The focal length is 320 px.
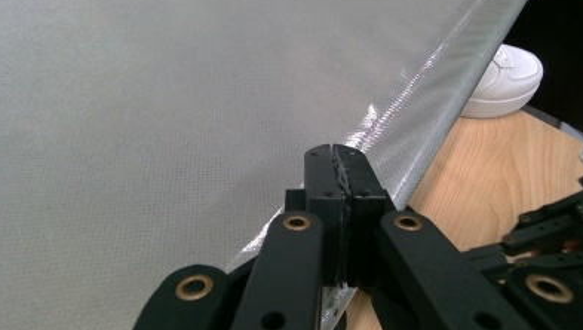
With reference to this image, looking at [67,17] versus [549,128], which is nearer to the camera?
[67,17]

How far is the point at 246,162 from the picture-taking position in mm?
120

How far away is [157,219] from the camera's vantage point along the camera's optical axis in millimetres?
104

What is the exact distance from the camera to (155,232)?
10.1 cm

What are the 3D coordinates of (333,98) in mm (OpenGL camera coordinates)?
(19, 30, -144)

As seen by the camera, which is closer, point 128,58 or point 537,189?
point 128,58

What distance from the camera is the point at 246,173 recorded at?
117 mm

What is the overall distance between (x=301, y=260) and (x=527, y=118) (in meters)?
0.523

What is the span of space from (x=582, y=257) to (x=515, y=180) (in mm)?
190

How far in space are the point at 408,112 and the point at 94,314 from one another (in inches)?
5.24

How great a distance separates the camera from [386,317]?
0.245 ft

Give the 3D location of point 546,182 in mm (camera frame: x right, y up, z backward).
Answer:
(315, -21, -386)

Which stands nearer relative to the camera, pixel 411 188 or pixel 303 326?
pixel 303 326

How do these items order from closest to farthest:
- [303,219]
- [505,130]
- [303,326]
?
[303,326] < [303,219] < [505,130]

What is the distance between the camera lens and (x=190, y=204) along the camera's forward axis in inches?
4.26

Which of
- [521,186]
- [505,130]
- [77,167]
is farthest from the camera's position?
[505,130]

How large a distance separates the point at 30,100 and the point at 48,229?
2.22 inches

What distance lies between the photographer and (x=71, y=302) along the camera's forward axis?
8.8cm

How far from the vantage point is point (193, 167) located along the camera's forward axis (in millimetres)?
116

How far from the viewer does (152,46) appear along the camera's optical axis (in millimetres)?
147

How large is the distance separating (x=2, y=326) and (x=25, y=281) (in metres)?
0.011

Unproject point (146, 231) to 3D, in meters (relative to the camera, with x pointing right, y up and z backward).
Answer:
(-0.045, -0.021, -0.101)

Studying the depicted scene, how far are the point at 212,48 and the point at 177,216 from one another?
0.085 metres
